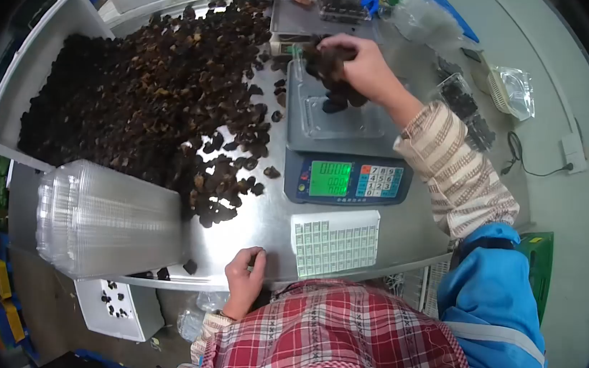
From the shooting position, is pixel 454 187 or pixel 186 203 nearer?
pixel 454 187

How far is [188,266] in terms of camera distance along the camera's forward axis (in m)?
0.47

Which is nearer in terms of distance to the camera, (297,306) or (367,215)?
(297,306)

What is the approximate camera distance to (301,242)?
0.50 meters

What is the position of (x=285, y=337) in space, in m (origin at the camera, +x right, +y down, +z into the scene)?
(-0.010, 0.152, 0.180)

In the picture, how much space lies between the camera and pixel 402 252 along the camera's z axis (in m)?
0.74

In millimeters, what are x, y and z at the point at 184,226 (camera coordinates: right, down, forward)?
(-282, 106, 507)

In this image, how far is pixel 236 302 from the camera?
35.1 centimetres

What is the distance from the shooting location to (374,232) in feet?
1.70

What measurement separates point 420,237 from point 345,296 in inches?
25.69

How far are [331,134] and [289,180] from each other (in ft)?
0.45

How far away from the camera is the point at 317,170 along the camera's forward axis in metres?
0.49

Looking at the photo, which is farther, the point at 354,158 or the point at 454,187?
the point at 354,158

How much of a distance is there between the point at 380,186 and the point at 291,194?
0.22 meters

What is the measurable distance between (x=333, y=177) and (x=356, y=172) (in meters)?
0.06

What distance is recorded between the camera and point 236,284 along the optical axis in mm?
356

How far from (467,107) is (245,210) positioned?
132.7cm

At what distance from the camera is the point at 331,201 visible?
526mm

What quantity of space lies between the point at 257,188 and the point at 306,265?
8.85 inches

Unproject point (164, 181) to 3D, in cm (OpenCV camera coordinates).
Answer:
(-30.6, -1.0, 45.6)

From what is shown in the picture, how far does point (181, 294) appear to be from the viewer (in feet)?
3.65
